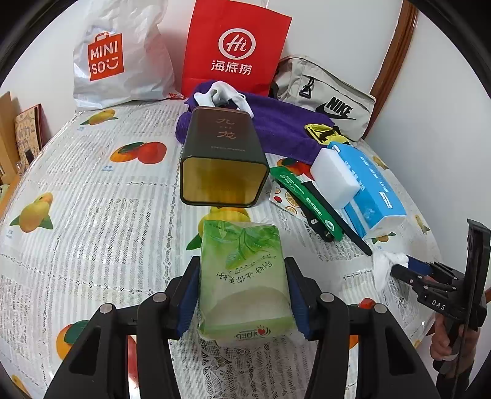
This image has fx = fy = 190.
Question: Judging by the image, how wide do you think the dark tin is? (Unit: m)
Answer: 0.076 m

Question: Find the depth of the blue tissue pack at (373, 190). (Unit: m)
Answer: 0.207 m

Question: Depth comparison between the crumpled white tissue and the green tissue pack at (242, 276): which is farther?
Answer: the crumpled white tissue

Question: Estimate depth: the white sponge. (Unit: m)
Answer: 0.231 m

